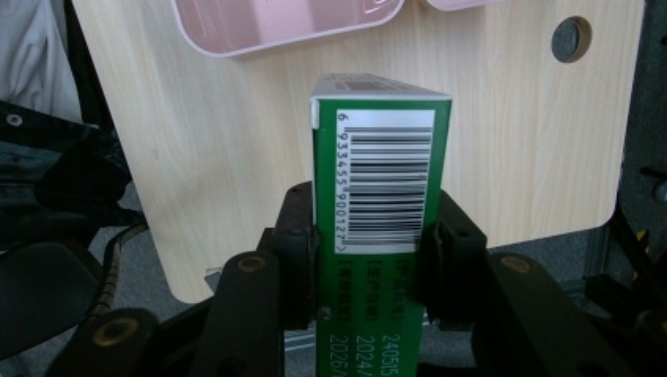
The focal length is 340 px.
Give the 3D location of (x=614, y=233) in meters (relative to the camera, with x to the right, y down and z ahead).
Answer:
(1.004, 0.162, 1.209)

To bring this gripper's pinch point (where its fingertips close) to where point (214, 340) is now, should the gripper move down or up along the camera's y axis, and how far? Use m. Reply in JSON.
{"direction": "down", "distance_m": 0.017}

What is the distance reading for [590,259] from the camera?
1.251 m

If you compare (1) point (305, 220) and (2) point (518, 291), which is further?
(1) point (305, 220)

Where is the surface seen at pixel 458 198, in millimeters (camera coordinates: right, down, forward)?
(159, 14, 432)

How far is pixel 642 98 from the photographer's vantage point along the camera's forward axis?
3.649ft

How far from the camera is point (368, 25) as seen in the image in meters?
0.243

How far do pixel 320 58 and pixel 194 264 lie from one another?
0.285 meters

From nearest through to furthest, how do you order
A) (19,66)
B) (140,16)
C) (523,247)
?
(140,16), (19,66), (523,247)

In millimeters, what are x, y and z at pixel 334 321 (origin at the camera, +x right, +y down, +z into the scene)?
(0, 35, 90)

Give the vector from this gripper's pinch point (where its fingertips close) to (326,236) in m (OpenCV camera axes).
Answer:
(-0.010, 0.005, -0.030)

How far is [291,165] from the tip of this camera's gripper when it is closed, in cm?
29.0

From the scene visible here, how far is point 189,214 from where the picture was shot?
398 millimetres

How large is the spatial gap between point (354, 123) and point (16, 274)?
1.263 ft

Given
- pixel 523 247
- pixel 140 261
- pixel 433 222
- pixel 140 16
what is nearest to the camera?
pixel 433 222

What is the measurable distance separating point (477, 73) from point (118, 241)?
51.4cm

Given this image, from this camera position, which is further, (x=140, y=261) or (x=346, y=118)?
(x=140, y=261)

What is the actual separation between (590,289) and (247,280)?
1.579 meters

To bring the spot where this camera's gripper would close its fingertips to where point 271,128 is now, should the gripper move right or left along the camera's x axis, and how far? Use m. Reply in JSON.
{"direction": "left", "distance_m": 0.077}

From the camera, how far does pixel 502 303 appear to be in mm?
62

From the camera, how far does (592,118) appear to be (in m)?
0.421

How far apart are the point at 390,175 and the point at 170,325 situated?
54 millimetres

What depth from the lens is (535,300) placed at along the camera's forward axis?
0.060 m

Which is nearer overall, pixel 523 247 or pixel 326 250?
pixel 326 250

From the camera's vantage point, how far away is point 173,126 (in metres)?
0.367

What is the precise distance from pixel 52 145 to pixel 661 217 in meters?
1.787

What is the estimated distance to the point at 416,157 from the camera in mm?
77
